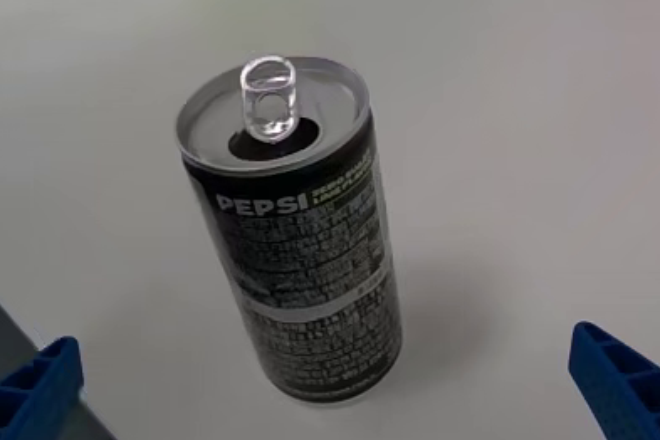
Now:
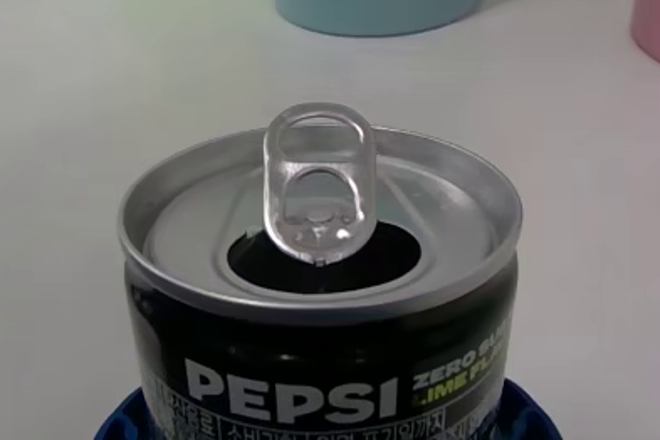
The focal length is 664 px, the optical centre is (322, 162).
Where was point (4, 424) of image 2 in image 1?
[159, 202]
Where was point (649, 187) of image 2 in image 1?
[607, 38]
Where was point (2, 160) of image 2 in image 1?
[121, 58]
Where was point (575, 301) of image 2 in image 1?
[542, 111]
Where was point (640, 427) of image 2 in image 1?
[576, 174]
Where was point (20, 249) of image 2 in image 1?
[148, 110]
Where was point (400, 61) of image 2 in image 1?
out of view
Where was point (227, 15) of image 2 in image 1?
out of view
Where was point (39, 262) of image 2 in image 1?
[163, 117]
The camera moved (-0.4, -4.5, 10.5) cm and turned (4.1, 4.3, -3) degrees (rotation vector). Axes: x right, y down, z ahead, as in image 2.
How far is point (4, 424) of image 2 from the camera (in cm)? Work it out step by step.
Match in image 1: (159, 202)
Lens distortion: small
Corrected for the turn = (159, 202) rotated by (-4.1, -4.3, 3) degrees = (101, 241)
Parallax in y = 241 - 424 = -183 px
Pixels from centre = 241 - 162 = 79 px
Depth = (focal length * move down - pixels from centre * move ahead) / parallax = (664 * (-4.5) - 79 * 10.5) / (-183) = (-2988 - 829.5) / (-183) = -3817.5 / (-183) = 20.9 cm
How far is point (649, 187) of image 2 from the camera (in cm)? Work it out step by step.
Match in image 1: (607, 38)
Lens distortion: small
Corrected for the turn = (607, 38) rotated by (-4.1, -4.3, 3) degrees = (552, 103)
Parallax in x = 552 - 649 = -97 px
Pixels from centre = 552 - 322 = 230 px
Depth = (focal length * move right - pixels from centre * move ahead) / parallax = (664 * (-0.4) - 230 * 10.5) / (-97) = (-265.6 - 2415) / (-97) = -2680.6 / (-97) = 27.6 cm
